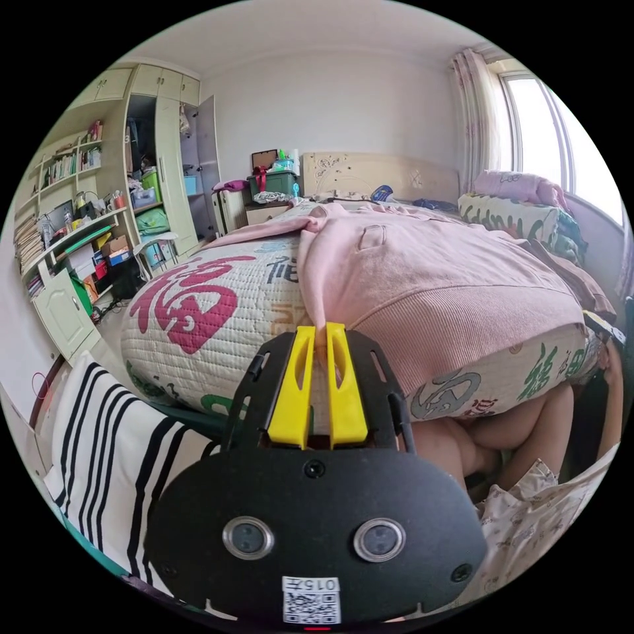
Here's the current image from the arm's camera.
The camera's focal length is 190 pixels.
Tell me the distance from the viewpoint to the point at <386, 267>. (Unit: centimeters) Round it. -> 20 centimeters
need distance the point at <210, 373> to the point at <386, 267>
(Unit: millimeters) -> 237 millimeters
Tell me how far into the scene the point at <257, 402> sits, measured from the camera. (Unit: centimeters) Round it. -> 7 centimeters
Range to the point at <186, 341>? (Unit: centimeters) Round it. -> 19 centimeters
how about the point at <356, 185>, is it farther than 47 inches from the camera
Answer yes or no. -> yes
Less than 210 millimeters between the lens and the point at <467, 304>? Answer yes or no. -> yes
